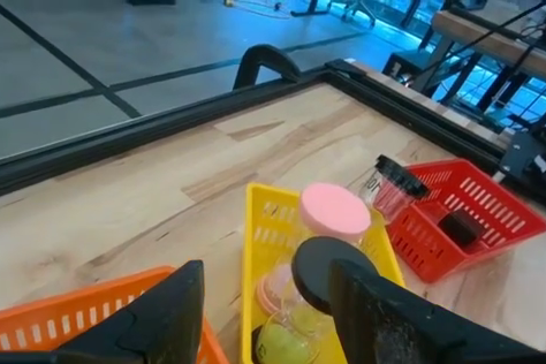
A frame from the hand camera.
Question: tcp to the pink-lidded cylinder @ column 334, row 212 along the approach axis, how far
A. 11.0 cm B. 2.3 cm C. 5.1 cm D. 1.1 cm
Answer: A.

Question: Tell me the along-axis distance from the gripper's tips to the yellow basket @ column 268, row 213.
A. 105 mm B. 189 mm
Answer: B.

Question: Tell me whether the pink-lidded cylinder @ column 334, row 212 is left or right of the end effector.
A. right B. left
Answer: A.

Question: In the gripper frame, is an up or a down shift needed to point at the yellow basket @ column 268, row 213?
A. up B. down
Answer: B.

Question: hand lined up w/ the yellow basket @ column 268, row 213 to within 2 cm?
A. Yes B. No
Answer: B.

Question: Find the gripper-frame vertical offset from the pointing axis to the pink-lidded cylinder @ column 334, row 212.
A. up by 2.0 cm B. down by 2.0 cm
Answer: B.

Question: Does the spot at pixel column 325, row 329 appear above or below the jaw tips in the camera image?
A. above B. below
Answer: B.

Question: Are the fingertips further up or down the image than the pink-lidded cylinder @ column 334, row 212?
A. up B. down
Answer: B.

